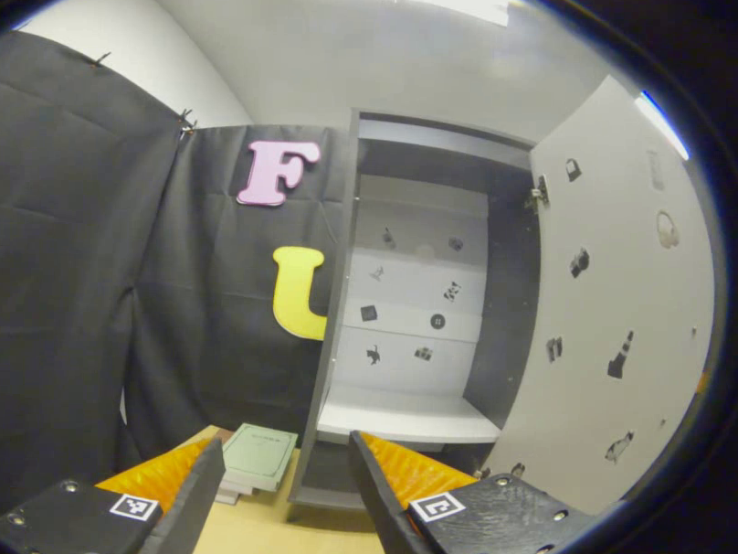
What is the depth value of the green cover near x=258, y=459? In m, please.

0.534 metres

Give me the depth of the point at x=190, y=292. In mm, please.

831 millimetres

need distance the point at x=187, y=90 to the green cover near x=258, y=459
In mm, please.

2057 millimetres

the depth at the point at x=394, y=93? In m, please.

1.854 metres

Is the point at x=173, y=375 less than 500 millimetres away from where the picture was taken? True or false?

False

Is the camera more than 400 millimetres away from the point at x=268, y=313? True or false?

True

